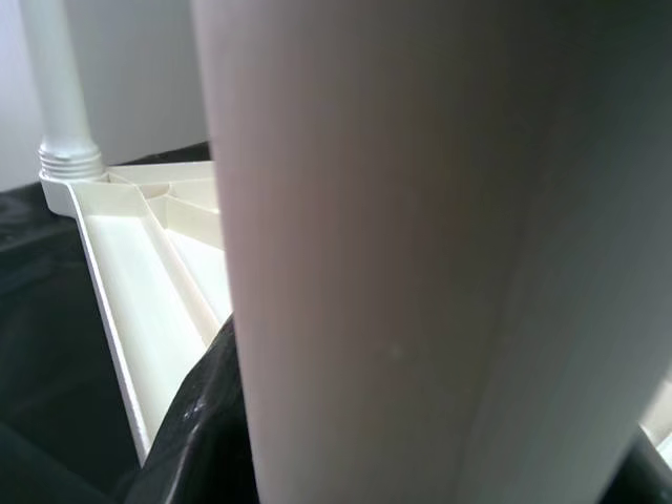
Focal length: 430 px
How far apart are the point at [324, 413] and the point at [347, 249] in real space, point to point in centimetres? Use a full sentence. -> The distance of the point at [324, 413] from the point at [347, 249] is about 2.6 cm.
Depth reading at the point at [495, 462] in centimetres? Use a full sentence. -> From where the picture was taken, the point at [495, 462] is about 6.3 cm away.
I'd like the distance from the camera to the point at [310, 107]. Answer in centimetres. Use a full sentence. -> The photo places the point at [310, 107] at a depth of 4.9 cm.
